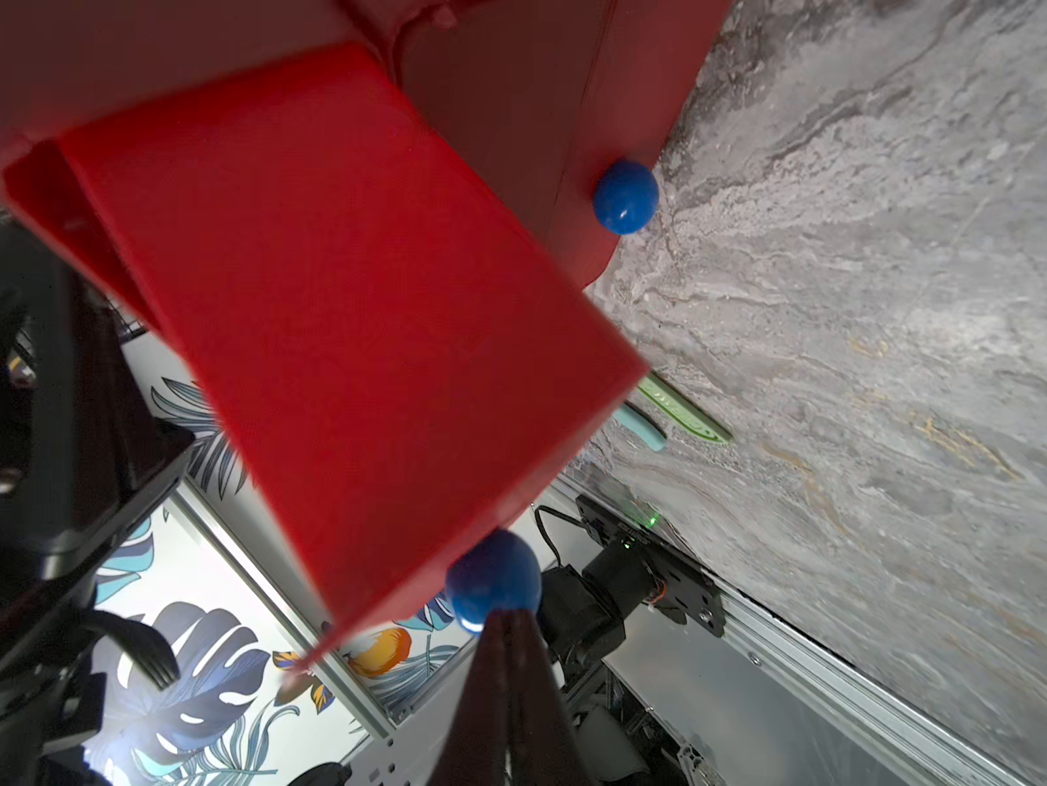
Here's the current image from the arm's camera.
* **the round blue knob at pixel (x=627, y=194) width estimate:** 3 centimetres
